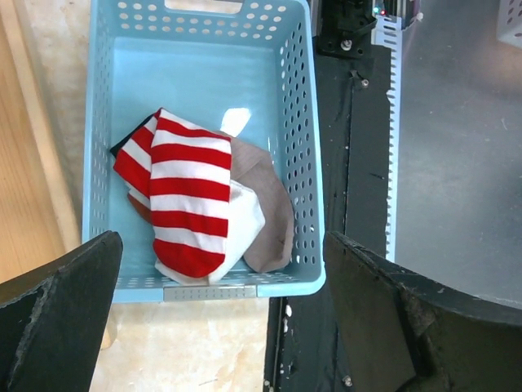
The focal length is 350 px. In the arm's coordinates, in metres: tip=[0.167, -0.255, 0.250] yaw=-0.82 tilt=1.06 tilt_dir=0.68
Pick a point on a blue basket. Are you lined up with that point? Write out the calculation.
Blue basket: at (214, 65)
Spot straight below the gripper: (197, 251)
Gap right in the picture: about 0.020 m
Gap up in the picture: about 0.216 m
Picture right, in the arm's axes = (cos(yaw), sin(yaw)) = (cos(-0.82), sin(-0.82)) = (0.682, -0.731)
Picture up, in the arm's axes = (-sin(yaw), cos(yaw)) = (0.731, 0.682)
Move = gap right * picture right + gap up * picture up = 0.020 * (0.682, -0.731) + 0.216 * (0.731, 0.682) = (0.172, 0.133) m
Target = tip + move = (0.167, -0.255) + (0.172, 0.133) = (0.339, -0.122) m
Length of the move = sqrt(0.172^2 + 0.133^2) = 0.217 m
Lined up (within 0.02 m)? 0.217 >= 0.02, so no
